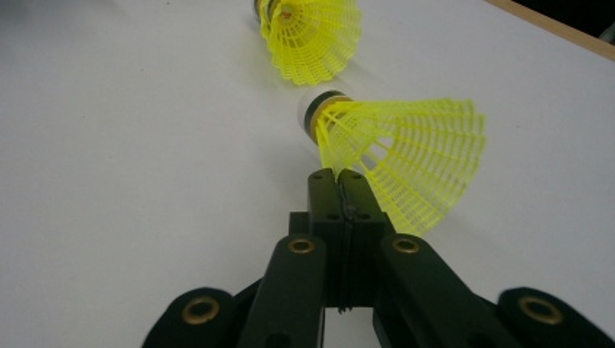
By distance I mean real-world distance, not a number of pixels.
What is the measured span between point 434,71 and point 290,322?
0.804 ft

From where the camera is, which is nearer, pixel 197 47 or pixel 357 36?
pixel 357 36

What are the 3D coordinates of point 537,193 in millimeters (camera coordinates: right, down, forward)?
(133, 11, 179)

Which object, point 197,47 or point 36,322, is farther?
point 197,47

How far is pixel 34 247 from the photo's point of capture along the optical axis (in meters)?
0.134

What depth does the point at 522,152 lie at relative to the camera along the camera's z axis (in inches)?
7.84

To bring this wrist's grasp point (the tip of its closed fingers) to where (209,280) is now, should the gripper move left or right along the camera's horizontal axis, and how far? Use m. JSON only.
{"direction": "left", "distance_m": 0.050}

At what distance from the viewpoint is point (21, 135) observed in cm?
17.0

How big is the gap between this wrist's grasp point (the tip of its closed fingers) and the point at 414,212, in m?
0.054

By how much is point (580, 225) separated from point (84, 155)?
0.879 feet

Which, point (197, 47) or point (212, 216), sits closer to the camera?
point (212, 216)

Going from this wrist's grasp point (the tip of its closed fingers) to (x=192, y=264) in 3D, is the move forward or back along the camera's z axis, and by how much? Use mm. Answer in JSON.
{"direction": "forward", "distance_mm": 24}

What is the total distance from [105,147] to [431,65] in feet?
0.778

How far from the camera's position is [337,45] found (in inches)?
8.79

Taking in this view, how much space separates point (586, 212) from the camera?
174 millimetres

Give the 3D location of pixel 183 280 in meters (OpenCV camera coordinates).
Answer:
(-0.052, 0.044, 0.132)

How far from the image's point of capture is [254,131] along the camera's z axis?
18.9cm

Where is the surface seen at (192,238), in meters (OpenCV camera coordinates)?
(-0.052, 0.029, 0.144)

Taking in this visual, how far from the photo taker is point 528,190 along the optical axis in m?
0.180

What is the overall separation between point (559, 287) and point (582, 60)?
243 mm

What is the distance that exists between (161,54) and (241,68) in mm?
59

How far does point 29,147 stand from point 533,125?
12.19 inches

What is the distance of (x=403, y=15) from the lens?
0.304 metres

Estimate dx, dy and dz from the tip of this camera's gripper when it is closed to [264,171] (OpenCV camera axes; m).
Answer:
(-0.031, -0.010, 0.058)

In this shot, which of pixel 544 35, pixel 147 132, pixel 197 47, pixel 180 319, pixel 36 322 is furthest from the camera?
pixel 544 35

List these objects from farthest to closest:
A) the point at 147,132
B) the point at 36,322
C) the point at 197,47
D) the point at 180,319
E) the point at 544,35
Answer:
the point at 544,35
the point at 197,47
the point at 147,132
the point at 36,322
the point at 180,319

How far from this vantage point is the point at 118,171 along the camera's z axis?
0.530ft
